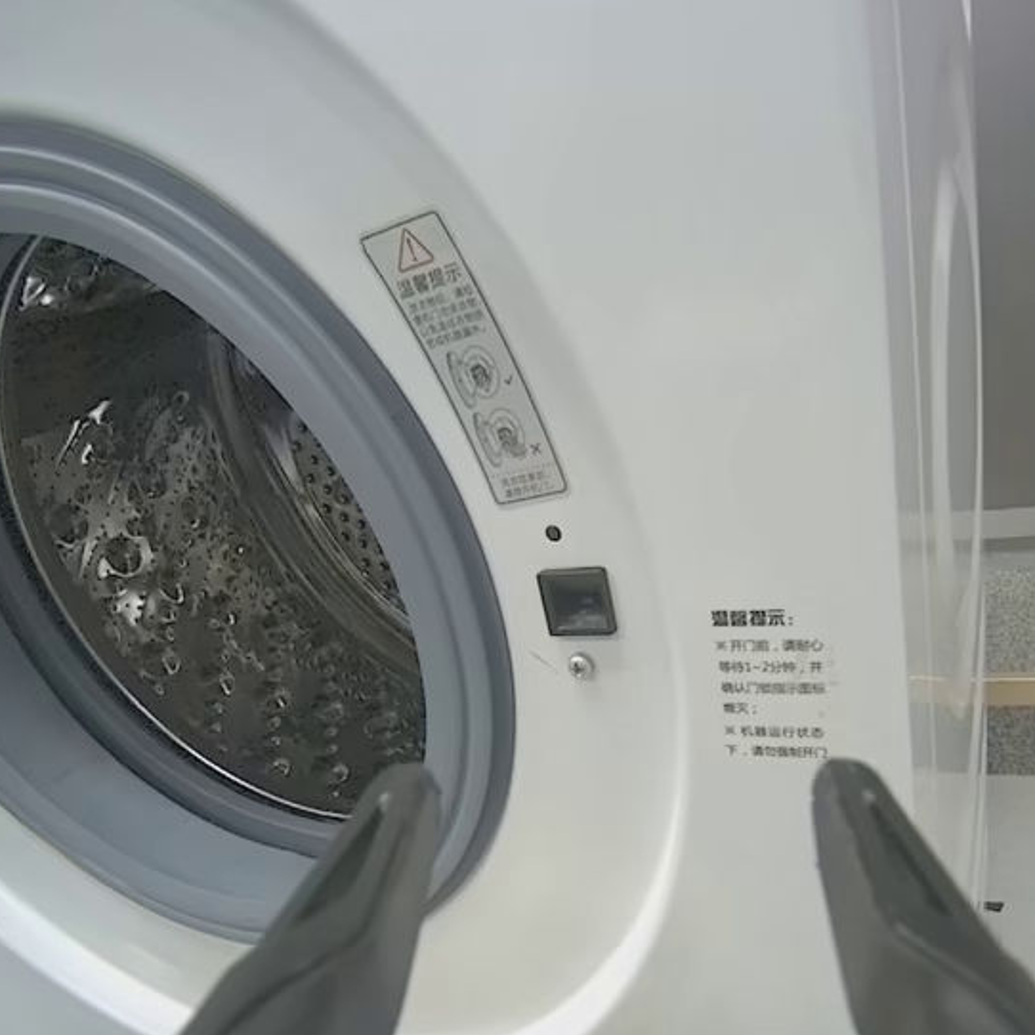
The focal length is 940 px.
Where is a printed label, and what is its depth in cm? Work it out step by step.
Location: (415, 253)
Edge pixels: (398, 223), (542, 495)
Size in pixels = sqrt((542 - 398)^2 + (495 - 223)^2) = 308 px
Physical size ≈ 8.3 cm
Distance = focal length * physical size / size in pixels = 940 * 8.3 / 308 = 25.3 cm
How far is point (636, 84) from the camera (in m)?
0.205
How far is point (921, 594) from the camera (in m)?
0.253
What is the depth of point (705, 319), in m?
0.224
